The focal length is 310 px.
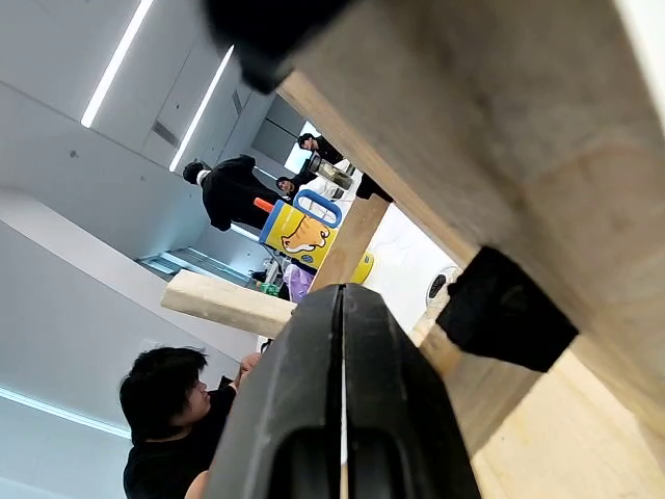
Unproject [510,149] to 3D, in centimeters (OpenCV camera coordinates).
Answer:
(2.8, -2.0, 5.1)

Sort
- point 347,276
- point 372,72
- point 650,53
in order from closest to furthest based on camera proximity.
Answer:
1. point 650,53
2. point 372,72
3. point 347,276

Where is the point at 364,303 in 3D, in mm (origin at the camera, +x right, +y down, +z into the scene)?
(6, 8, 80)

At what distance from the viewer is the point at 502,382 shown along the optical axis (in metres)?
0.08

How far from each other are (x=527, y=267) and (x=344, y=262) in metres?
0.15

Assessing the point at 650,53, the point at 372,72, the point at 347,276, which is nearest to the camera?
the point at 650,53

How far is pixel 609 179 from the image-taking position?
0.143 ft

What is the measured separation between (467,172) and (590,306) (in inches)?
1.60

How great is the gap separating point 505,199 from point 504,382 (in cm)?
4.7

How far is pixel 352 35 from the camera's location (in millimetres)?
50

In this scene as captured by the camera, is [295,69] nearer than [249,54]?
No

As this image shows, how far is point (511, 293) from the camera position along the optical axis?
0.207 ft

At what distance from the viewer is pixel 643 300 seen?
6.1cm

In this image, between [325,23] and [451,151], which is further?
[451,151]

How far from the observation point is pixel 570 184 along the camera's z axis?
0.05 metres

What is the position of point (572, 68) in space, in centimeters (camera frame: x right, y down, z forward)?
(2.6, -2.3, 3.5)

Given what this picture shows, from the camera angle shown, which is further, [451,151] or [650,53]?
[451,151]

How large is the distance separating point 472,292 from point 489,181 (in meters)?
0.02

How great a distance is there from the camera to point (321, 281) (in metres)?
0.21

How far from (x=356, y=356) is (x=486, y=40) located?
5.4cm

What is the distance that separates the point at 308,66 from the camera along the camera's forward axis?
6.4cm

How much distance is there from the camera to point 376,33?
0.05 metres
